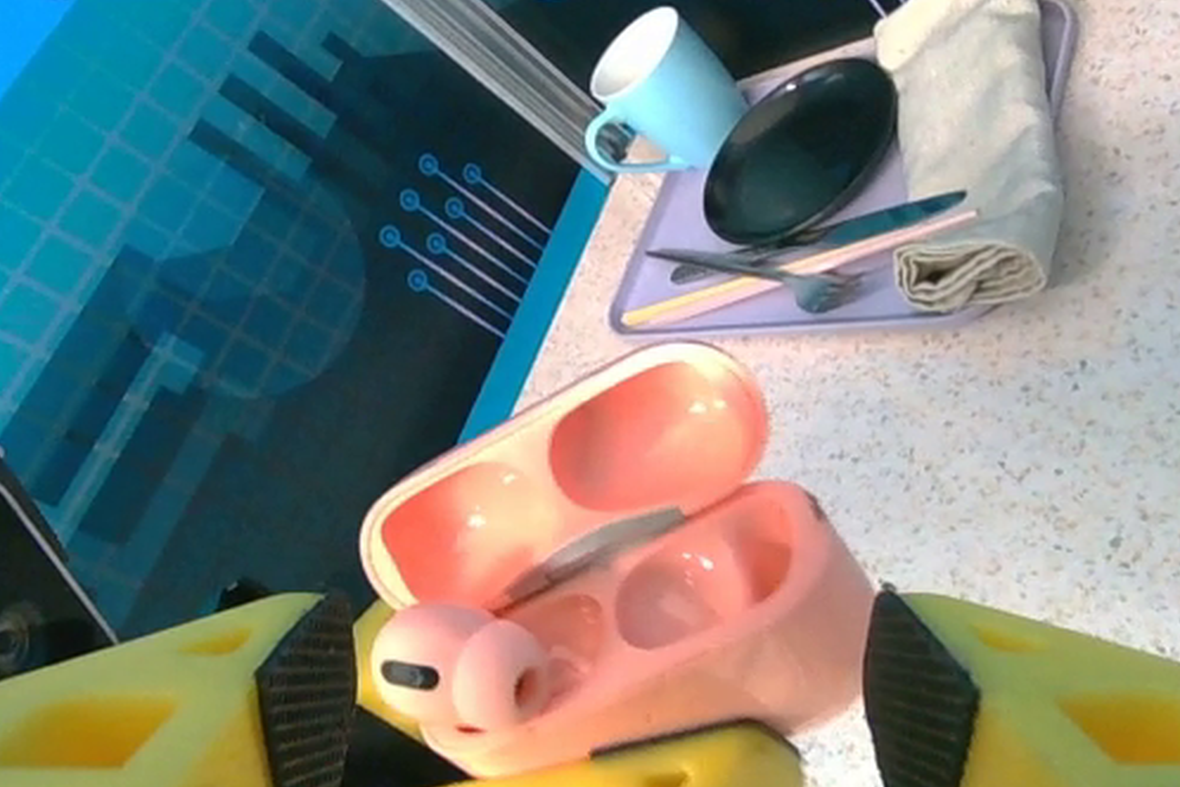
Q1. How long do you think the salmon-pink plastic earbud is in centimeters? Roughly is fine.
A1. 2

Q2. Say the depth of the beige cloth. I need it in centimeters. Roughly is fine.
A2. 53

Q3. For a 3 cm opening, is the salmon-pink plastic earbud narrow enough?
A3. Yes

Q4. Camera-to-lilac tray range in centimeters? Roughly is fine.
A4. 69

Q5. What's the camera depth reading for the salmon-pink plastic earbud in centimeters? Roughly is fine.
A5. 11

